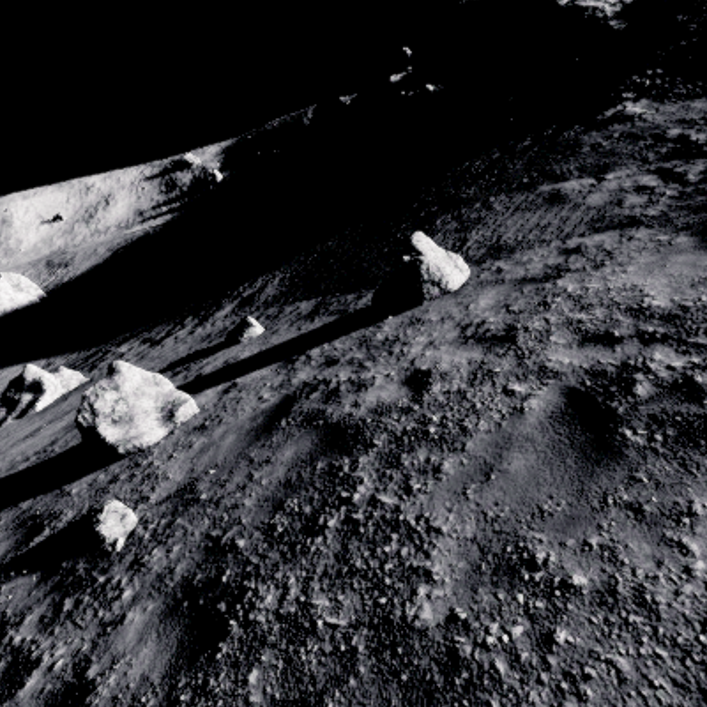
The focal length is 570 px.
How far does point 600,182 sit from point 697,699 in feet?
38.3

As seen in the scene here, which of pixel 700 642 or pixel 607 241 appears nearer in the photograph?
pixel 700 642

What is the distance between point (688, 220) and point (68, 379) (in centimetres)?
1607

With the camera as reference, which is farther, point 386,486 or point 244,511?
point 244,511

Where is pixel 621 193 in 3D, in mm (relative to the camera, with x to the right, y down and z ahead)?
(5091, -3012, 10409)

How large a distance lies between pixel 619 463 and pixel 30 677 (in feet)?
14.8

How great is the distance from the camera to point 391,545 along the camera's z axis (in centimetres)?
372

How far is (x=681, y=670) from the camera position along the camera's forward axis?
2.09 meters

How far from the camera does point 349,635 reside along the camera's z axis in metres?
3.18

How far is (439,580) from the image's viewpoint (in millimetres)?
3218

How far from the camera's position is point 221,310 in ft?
64.9

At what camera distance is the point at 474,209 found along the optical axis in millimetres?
14633

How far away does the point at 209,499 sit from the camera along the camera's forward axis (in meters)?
5.75

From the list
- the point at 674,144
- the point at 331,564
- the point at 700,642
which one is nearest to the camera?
the point at 700,642

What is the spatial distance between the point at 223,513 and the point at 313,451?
1.00 meters

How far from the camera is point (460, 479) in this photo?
4.02 m

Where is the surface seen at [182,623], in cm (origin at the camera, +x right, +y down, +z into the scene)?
(-119, 193, 408)

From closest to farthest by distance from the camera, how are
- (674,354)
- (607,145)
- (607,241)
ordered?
(674,354), (607,241), (607,145)

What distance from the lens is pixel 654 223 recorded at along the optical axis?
817 cm

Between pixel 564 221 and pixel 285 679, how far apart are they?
31.3ft

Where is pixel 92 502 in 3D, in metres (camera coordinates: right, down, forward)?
(-3.03, 1.80, 7.06)

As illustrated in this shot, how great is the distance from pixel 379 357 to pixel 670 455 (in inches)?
183

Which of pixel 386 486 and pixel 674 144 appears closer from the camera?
pixel 386 486
